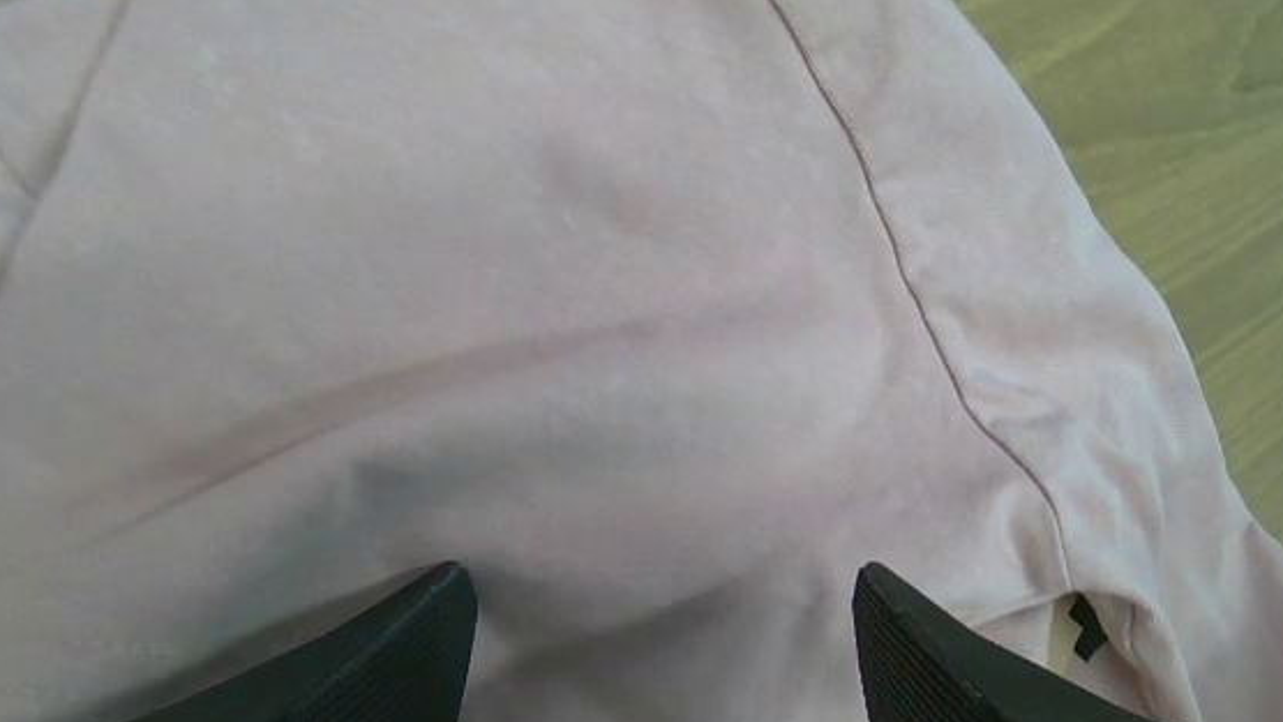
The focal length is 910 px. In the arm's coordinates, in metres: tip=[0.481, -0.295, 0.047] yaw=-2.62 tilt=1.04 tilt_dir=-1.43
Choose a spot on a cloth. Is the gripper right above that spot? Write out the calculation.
Cloth: at (626, 259)
Spot straight below the gripper: (604, 575)
Gap right in the image ≈ 0.004 m
Gap up in the image ≈ 0.059 m
Image right, in the arm's axes = (cos(yaw), sin(yaw)) = (cos(-2.62), sin(-2.62)) = (-0.867, -0.498)
Image up, in the arm's axes = (-sin(yaw), cos(yaw)) = (0.498, -0.867)
Move = gap right * image right + gap up * image up = 0.004 * (-0.867, -0.498) + 0.059 * (0.498, -0.867) = (0.026, -0.053) m
Target = tip + move = (0.481, -0.295) + (0.026, -0.053) = (0.507, -0.348) m
Length of the move = sqrt(0.026^2 + (-0.053)^2) = 0.059 m
Lined up (within 0.02 m)? 0.059 >= 0.02, so no
